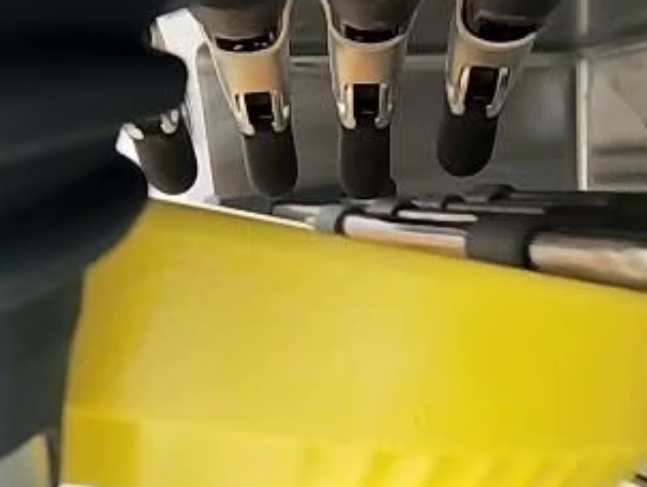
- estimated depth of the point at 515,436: 12 cm
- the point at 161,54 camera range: 7 cm
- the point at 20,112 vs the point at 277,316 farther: the point at 277,316
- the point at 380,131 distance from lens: 18 cm
